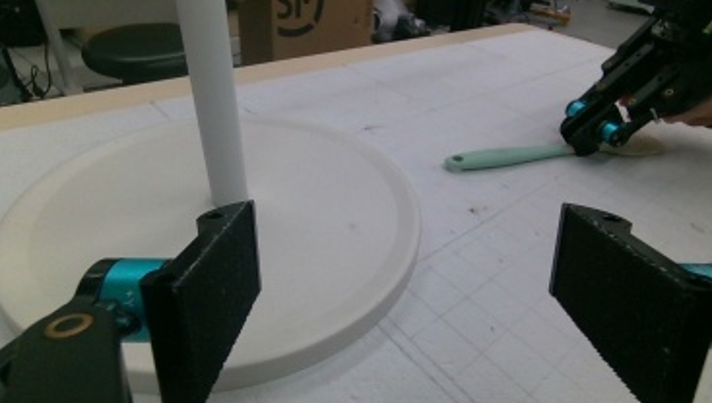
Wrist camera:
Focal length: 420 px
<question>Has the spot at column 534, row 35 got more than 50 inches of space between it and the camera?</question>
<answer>no</answer>
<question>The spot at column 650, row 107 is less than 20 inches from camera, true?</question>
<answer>yes</answer>
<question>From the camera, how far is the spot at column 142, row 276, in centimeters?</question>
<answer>7.7 centimeters</answer>
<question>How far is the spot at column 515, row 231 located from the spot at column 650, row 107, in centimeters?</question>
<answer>15.8 centimeters</answer>
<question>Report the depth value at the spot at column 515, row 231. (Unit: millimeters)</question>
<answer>254 millimeters</answer>
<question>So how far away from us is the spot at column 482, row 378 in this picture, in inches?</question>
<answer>6.7 inches</answer>
